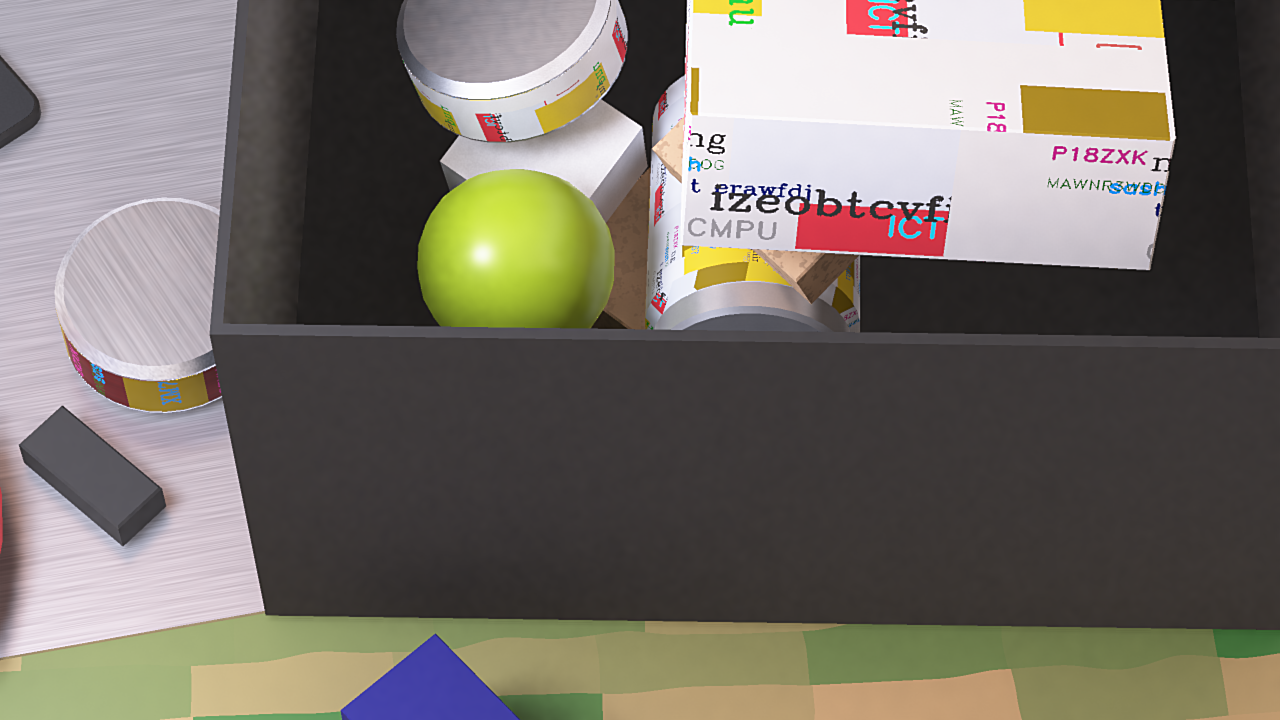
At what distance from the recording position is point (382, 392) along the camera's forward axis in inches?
52.21

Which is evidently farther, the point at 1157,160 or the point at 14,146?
the point at 14,146

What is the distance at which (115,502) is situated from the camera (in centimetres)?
148.9

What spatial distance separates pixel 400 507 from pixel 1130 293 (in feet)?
1.101

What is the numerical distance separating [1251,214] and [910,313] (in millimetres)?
149

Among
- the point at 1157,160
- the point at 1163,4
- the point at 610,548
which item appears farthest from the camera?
the point at 1163,4

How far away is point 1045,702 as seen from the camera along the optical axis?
146.8 cm

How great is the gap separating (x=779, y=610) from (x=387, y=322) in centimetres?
20.6

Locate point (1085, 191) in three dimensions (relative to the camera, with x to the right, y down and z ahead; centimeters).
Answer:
(15.5, -5.8, 131.9)

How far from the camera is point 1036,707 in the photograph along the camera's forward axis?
1.467 metres

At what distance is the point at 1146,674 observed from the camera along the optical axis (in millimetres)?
1474

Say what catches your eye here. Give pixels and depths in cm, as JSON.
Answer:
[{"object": "can", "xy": [143, 304], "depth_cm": 151.3}]

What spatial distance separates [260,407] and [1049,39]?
0.306 metres

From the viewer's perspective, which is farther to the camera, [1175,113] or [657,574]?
[1175,113]

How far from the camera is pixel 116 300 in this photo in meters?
1.514

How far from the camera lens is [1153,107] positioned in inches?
51.68

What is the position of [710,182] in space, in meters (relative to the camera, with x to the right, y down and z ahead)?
(0.025, -0.062, 1.321)

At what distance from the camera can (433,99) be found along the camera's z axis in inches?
56.86
